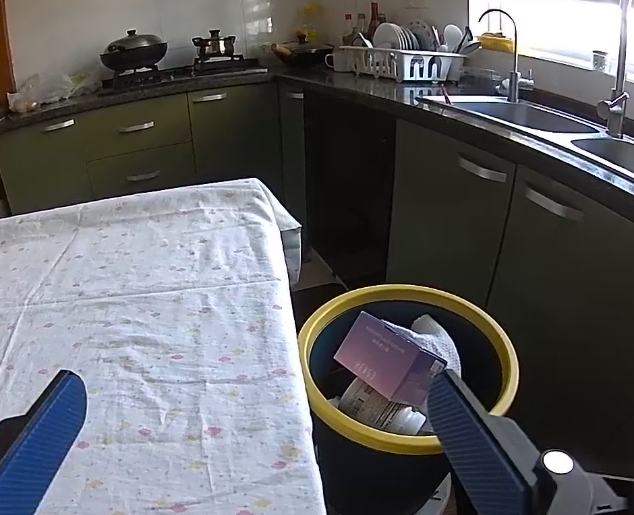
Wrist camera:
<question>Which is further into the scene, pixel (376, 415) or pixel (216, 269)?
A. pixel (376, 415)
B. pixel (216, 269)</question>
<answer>B. pixel (216, 269)</answer>
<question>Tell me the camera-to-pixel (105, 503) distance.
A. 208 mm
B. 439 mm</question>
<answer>A. 208 mm</answer>
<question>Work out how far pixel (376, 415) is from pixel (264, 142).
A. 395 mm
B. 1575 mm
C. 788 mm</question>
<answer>B. 1575 mm</answer>
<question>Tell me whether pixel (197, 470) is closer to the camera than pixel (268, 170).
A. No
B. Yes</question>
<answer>B. Yes</answer>
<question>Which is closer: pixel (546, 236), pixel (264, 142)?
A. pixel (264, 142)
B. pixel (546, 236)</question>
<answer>B. pixel (546, 236)</answer>
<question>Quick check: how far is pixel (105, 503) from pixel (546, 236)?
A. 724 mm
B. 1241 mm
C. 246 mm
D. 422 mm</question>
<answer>A. 724 mm</answer>
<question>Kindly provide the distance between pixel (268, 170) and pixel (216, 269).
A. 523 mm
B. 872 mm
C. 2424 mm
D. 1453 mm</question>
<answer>D. 1453 mm</answer>
